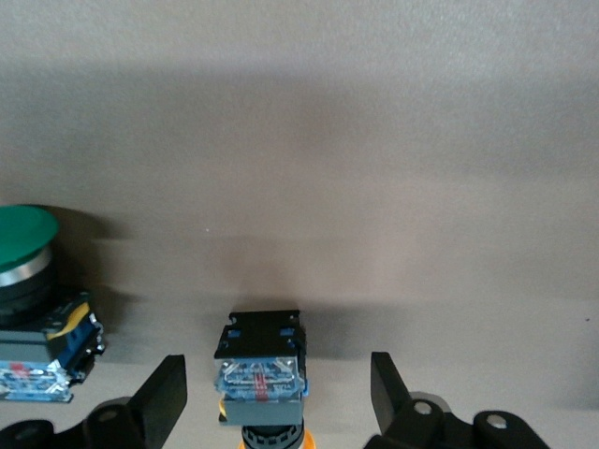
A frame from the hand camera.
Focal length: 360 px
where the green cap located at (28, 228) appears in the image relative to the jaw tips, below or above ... above
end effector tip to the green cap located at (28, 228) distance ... 11.3 cm
